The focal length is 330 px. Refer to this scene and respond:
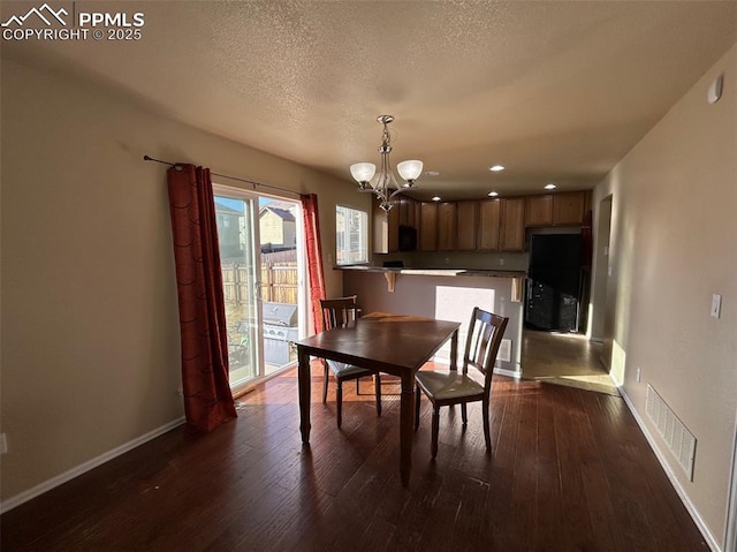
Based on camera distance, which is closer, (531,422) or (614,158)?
(531,422)

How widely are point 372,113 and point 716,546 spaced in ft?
9.60

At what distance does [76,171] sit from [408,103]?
2046mm

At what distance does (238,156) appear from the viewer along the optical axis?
2.95 metres

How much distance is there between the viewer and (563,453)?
7.20 ft

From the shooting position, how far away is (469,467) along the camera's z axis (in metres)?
2.06

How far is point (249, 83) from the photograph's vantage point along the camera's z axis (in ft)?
6.15

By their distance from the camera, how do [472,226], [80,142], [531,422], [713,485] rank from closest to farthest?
[713,485], [80,142], [531,422], [472,226]

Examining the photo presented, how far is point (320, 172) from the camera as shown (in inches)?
158

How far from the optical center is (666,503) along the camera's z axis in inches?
69.8

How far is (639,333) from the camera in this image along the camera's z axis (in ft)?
8.68

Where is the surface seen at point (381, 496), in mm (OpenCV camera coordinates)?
(74, 1230, 1820)

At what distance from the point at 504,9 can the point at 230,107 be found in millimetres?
1723

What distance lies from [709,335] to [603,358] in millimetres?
2597

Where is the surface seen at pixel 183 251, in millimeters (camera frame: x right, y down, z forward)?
(-1354, -177, 2385)

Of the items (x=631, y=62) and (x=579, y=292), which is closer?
(x=631, y=62)

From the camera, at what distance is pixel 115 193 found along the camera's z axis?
2.11 m

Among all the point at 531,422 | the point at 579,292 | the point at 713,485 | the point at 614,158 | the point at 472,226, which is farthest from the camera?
the point at 472,226

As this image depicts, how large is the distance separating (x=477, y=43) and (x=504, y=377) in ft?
10.2

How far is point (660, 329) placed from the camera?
7.34 feet

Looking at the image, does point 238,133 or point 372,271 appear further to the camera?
point 372,271

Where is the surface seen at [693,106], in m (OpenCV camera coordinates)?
(1.87, -0.97, 1.87)

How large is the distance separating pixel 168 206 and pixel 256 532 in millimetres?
2166
